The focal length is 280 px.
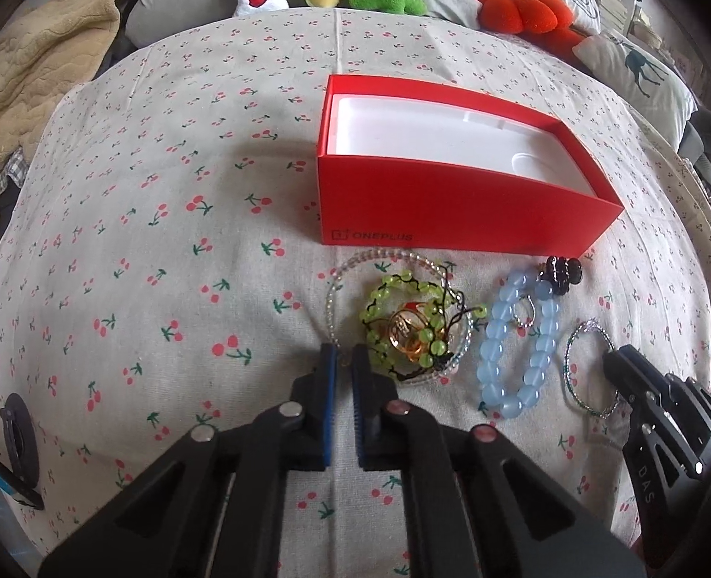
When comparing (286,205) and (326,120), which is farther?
(286,205)

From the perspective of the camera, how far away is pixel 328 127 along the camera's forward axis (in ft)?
0.38

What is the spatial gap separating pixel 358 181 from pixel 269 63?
0.911 ft

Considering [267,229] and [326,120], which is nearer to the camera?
[326,120]

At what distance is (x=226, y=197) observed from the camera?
0.15m

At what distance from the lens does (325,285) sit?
132 millimetres

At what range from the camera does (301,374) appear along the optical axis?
114mm

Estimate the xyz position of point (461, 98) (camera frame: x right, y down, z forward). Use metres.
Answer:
(0.071, -0.124, 0.146)

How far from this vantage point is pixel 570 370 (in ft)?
0.39

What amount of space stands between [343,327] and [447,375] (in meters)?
0.05

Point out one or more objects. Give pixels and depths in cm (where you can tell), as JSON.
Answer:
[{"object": "blue bead bracelet", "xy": [519, 342]}, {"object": "clear bead strand", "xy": [330, 306]}, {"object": "cherry-print bedspread", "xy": [168, 223], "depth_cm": 13.8}]

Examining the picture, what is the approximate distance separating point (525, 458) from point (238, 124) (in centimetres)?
25.6

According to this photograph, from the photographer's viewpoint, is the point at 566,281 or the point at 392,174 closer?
the point at 392,174

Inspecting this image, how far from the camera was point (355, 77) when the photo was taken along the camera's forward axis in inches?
5.41

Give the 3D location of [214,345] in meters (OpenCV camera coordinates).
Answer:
(-0.063, 0.026, 0.115)

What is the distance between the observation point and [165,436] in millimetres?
94

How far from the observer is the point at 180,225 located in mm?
137

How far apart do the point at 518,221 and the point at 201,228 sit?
168 millimetres
